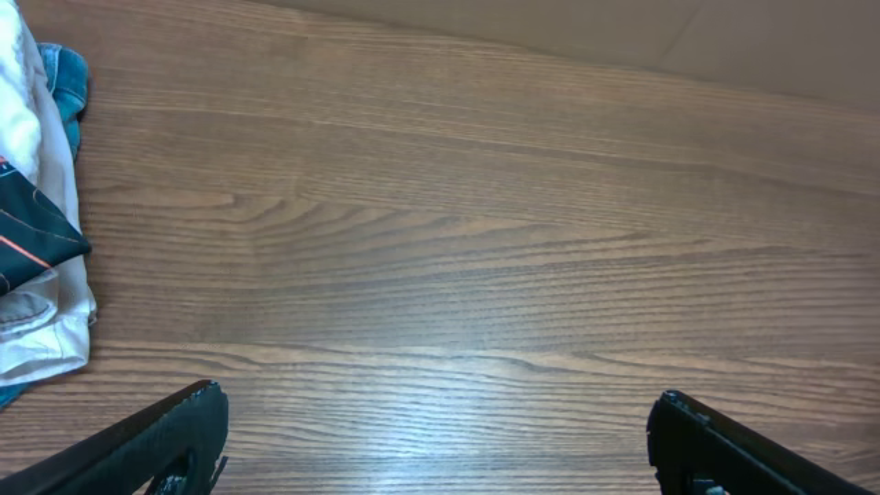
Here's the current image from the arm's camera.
Input: how far in front of the tool tip is the white garment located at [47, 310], along the approach
Options: 136 mm | 284 mm | 65 mm | 594 mm
Output: 136 mm
Input: Which direction and how far sideways to align the fingertips with the white garment?
Options: 220 mm right | 220 mm left
Output: 220 mm left
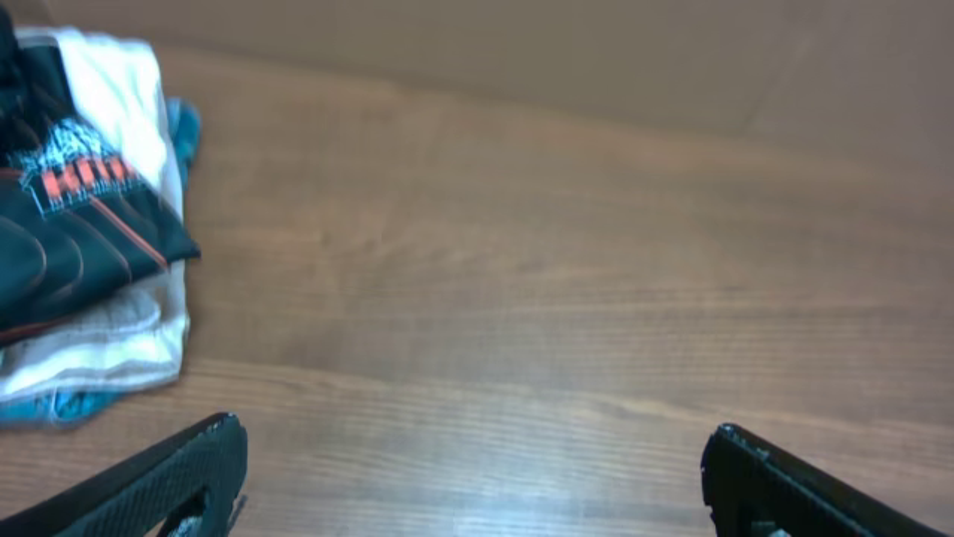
Input: how far in front of the tool tip is the white garment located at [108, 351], along the approach
Options: 71 mm | 146 mm | 303 mm | 628 mm
Output: 146 mm
Input: Which direction and how far sideways to align the fingertips with the white garment?
Options: 204 mm left | 204 mm right
Output: 204 mm left
